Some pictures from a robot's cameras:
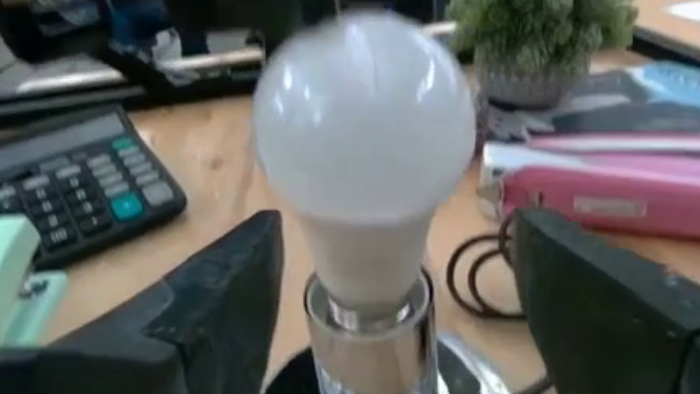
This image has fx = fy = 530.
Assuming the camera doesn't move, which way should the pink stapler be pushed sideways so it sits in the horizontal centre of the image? Left.
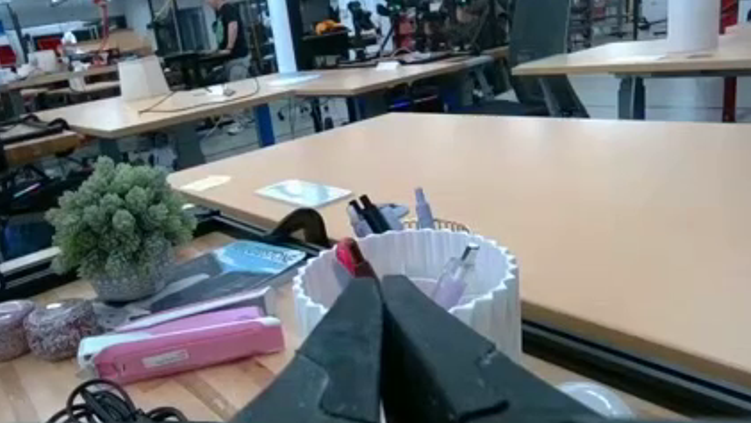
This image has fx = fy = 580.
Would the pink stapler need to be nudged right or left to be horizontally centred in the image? Right.
